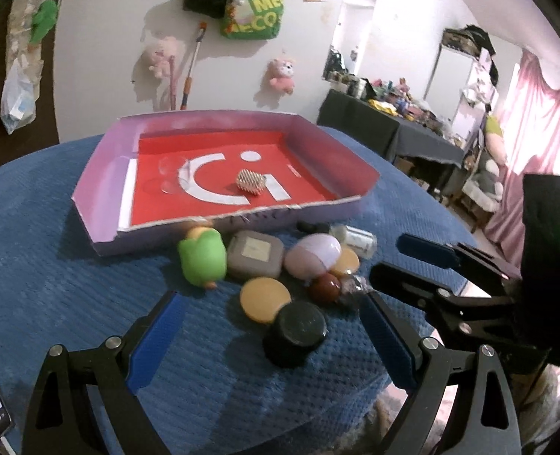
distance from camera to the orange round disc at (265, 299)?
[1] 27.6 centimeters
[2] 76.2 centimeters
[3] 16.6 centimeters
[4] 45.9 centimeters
3
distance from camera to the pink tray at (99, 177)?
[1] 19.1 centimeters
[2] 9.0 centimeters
1
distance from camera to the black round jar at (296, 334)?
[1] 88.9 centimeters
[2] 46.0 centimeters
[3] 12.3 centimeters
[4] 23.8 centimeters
3
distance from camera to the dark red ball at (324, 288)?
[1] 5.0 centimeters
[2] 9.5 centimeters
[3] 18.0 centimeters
3
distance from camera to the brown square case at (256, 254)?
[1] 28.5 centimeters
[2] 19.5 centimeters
2
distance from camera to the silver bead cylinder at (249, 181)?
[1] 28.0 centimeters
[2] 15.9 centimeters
1
